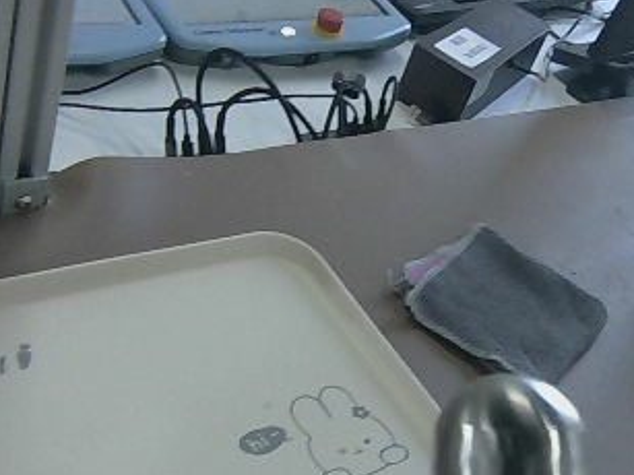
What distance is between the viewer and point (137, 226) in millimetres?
625

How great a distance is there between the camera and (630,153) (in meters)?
0.906

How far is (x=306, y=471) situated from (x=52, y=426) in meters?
0.130

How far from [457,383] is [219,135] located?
33.5cm

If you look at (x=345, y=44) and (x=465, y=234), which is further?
(x=345, y=44)

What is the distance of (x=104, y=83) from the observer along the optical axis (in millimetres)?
907

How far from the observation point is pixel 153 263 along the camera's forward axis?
59.5 centimetres

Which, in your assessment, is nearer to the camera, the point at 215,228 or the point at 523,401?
the point at 523,401

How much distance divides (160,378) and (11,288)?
0.308 feet

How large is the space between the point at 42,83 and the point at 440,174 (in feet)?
1.092

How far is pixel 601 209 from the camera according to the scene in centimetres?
81.3

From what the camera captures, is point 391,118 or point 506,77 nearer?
point 391,118

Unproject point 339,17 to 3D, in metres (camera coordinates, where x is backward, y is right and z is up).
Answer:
(-1.059, 0.026, 0.237)

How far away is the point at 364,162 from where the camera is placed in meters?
0.759

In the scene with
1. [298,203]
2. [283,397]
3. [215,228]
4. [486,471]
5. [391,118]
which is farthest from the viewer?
[391,118]

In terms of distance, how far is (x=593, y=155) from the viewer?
0.880 metres

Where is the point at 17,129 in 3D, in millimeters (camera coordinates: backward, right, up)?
(-573, -167, 60)

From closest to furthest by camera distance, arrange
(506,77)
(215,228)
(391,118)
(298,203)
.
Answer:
(215,228) < (298,203) < (391,118) < (506,77)

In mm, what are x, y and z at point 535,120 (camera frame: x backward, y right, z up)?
(-899, 207, 111)

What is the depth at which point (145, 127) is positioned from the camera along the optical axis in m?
0.873

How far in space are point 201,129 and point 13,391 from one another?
35.7 centimetres

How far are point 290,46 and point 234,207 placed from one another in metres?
0.393

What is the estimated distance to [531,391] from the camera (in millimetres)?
122
